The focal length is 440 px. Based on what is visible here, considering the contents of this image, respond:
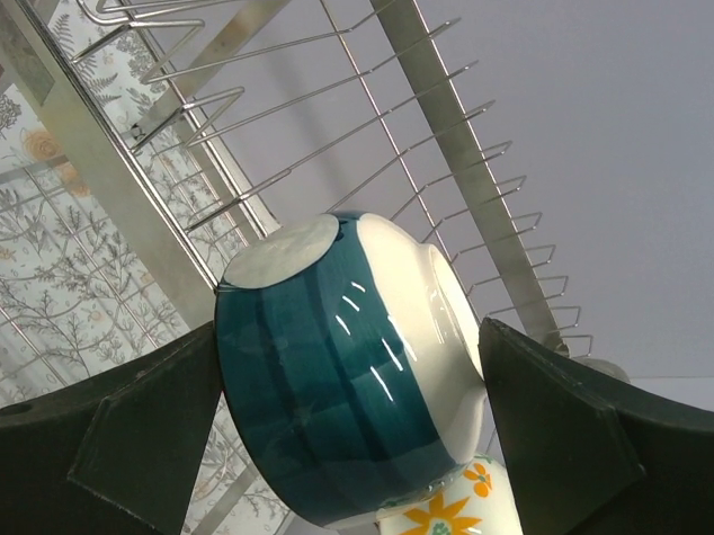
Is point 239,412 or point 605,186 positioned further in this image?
point 605,186

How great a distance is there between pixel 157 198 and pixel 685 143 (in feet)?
1.377

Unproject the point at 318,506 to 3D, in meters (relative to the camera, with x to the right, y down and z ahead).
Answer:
(-0.011, 0.069, 0.126)

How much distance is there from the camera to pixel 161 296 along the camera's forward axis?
501mm

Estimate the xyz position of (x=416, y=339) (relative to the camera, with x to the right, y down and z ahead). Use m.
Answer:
(0.016, 0.020, 0.123)

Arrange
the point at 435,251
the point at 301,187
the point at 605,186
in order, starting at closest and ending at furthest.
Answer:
the point at 435,251 → the point at 605,186 → the point at 301,187

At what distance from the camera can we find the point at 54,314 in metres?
0.421

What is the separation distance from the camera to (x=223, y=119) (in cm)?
60.9

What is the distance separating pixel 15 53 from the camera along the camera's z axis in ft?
0.432

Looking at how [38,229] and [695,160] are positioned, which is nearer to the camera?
[695,160]

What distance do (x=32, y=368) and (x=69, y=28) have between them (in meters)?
0.369

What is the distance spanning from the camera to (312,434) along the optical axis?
11.7 centimetres

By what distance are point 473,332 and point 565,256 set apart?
37.6 cm

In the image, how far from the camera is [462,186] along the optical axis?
34.1 cm

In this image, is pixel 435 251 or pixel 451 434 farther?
pixel 435 251

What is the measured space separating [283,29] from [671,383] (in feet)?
1.925

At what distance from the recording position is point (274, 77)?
21.12 inches

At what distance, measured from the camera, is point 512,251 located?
14.31 inches

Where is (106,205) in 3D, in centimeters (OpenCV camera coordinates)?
(-8.3, -2.0, 14.5)

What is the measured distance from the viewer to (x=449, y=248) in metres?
0.551

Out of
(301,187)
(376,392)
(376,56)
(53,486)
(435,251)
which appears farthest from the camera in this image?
(301,187)

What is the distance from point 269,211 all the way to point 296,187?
0.218ft

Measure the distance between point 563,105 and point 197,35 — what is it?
0.435 metres
